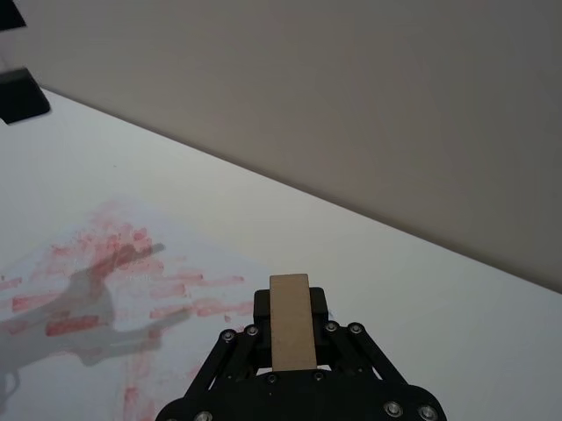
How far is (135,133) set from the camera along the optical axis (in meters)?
0.48

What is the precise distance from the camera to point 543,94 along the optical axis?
0.872 ft

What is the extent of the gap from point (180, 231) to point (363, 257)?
0.19 metres

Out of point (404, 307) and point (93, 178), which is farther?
point (93, 178)

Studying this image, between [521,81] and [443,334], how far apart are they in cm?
21.7

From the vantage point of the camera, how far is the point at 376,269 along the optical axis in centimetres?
33.9

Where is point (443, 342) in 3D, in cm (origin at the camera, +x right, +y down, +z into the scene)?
(13.6, 11.2, 29.0)

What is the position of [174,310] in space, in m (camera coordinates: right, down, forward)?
(-0.096, 0.088, 0.303)

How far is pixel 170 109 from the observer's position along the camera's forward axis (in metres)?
0.51

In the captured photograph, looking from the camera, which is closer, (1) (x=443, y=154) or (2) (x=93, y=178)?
(1) (x=443, y=154)

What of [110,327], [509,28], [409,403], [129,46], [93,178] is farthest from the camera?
[129,46]

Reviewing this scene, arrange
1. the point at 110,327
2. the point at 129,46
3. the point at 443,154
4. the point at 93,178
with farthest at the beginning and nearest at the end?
1. the point at 129,46
2. the point at 93,178
3. the point at 443,154
4. the point at 110,327

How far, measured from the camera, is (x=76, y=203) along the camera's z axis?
1.275 feet

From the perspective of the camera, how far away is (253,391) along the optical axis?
10.6cm

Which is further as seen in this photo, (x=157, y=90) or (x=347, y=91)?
(x=157, y=90)

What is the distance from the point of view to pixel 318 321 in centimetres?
14.5

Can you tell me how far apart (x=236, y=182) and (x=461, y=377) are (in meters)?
0.30

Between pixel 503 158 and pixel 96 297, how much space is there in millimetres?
387

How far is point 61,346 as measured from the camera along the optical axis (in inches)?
11.03

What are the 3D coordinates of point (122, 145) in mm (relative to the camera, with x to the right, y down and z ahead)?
(-217, -89, 465)

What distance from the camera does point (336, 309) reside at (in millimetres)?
307

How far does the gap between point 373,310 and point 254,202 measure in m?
0.18

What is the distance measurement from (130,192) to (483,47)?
378mm
